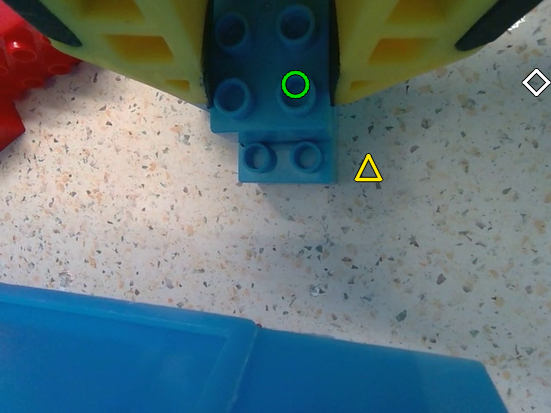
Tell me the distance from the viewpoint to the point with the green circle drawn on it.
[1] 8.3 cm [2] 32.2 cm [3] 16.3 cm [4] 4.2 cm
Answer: [1]
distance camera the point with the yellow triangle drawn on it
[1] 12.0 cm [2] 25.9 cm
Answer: [1]
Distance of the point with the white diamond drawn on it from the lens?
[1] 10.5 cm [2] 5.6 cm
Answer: [1]
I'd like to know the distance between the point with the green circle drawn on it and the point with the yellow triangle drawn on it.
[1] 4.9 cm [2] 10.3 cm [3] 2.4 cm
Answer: [1]
